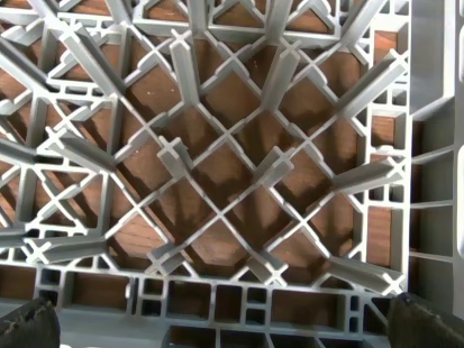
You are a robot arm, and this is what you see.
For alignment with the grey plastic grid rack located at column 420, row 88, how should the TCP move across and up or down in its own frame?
right: 13.5 centimetres; up: 2.4 centimetres
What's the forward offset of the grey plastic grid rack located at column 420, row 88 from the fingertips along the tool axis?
17.5 centimetres
